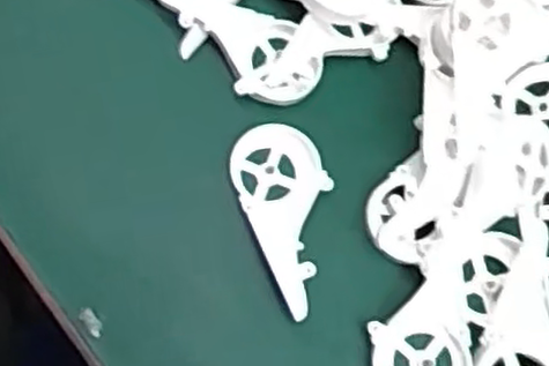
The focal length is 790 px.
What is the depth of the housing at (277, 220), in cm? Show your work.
Edge pixels: (232, 148), (308, 316)
True size ≈ 9.1 cm
Size in the image = √((308 − 232)² + (316 − 148)²) = 184 px
Depth = focal length × true size ÷ size in the image = 790 × 9.1 ÷ 184 = 39.1 cm
